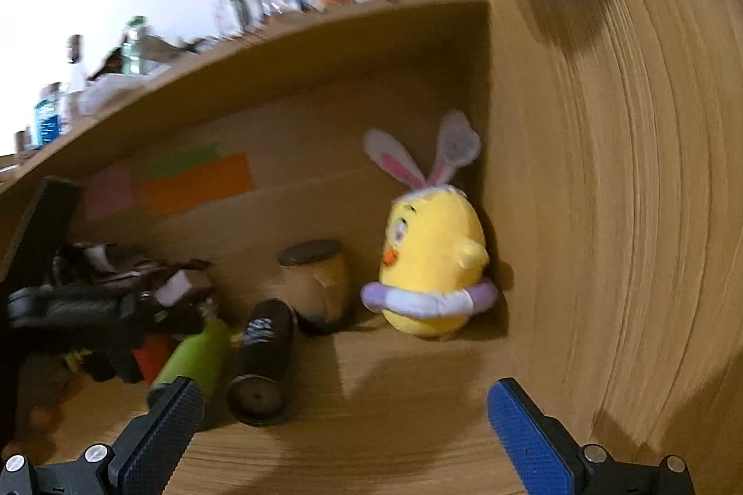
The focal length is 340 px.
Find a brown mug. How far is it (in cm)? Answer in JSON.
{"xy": [315, 266], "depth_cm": 42.7}
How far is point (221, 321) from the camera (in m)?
0.45
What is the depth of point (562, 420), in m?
0.21
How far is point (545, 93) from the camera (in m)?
0.17
